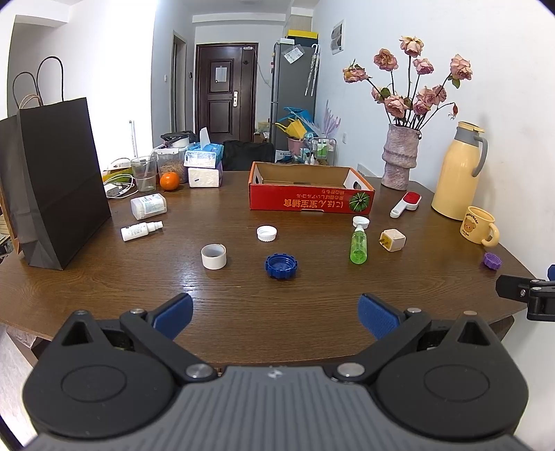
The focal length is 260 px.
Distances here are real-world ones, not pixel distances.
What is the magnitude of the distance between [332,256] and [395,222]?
10.46 inches

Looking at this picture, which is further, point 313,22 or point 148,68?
point 313,22

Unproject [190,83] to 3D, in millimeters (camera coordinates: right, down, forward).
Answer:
(-1567, -2713, 4009)

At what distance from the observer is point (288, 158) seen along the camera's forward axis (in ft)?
10.19

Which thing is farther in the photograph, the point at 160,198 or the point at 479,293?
the point at 160,198

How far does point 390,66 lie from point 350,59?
1581mm

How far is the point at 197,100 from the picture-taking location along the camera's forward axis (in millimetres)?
4351

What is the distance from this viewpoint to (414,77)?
1034 mm

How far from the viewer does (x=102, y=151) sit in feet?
8.44

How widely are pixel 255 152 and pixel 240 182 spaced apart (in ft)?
4.21

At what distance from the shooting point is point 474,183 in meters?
0.63

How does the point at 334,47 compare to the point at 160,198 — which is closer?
the point at 160,198

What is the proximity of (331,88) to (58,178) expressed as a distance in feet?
8.70

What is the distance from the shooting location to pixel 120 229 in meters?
0.54

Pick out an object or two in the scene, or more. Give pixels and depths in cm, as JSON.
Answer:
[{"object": "green spray bottle", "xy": [359, 245], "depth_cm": 48.4}, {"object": "red cardboard box", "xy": [308, 201], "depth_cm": 64.9}]

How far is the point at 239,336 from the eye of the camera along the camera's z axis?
12.63 inches

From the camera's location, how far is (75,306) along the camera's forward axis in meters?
0.32

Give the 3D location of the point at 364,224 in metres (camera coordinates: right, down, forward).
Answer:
(0.208, -0.017, 0.595)
